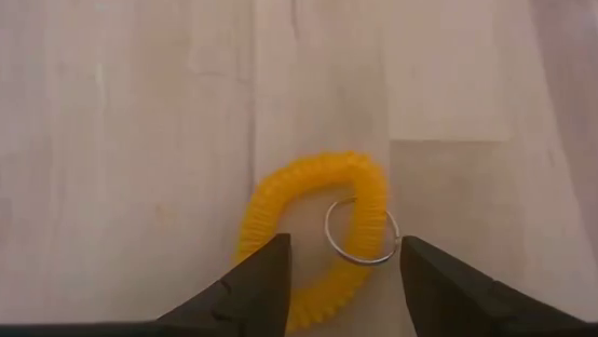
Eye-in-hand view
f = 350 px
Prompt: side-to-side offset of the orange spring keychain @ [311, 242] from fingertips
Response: 0.012 m left.

